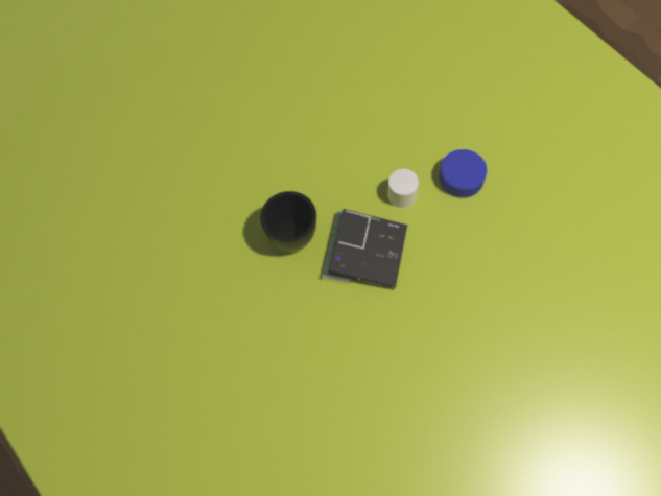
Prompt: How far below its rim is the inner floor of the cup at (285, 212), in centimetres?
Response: Roughly 4.6 centimeters.

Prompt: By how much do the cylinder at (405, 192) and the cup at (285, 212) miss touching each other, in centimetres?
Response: Roughly 8.8 centimeters.

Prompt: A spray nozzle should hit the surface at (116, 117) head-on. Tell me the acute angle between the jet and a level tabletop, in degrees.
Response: Roughly 90 deg.

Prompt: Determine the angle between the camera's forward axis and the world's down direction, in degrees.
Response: Roughly 23 deg.

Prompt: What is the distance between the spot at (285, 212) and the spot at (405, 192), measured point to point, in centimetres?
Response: Roughly 13.5 centimeters.

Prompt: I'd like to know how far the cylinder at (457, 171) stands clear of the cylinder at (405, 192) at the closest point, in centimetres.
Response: Roughly 3.0 centimeters.

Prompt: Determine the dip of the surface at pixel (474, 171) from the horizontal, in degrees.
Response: Roughly 0 deg.

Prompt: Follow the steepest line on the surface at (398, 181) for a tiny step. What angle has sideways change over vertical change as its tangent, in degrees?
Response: Roughly 90 deg.

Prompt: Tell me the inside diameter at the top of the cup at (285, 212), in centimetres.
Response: Roughly 5.1 centimeters.

